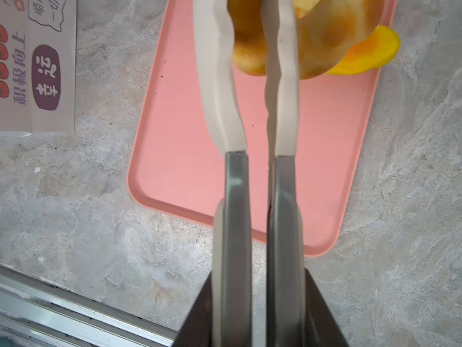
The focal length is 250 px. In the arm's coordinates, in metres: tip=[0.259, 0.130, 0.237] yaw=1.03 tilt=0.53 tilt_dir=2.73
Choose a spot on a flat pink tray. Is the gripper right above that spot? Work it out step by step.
Flat pink tray: at (185, 149)
Where the gripper would land: (255, 285)
Error right in the picture ≈ -0.107 m
Error up in the picture ≈ 0.051 m
Picture right, in the arm's axes = (cos(yaw), sin(yaw)) = (cos(1.03), sin(1.03)) = (0.515, 0.857)
Picture up, in the arm's axes = (-sin(yaw), cos(yaw)) = (-0.857, 0.515)
Move = error right × picture right + error up × picture up = -0.107 × (0.515, 0.857) + 0.051 × (-0.857, 0.515) = (-0.099, -0.065) m
Goal = tip + move = (0.259, 0.130) + (-0.099, -0.065) = (0.160, 0.065) m
Distance to move = √((-0.099)² + (-0.065)²) = 0.118 m
Lined up (within 0.02 m)? 0.118 ≥ 0.02, so no
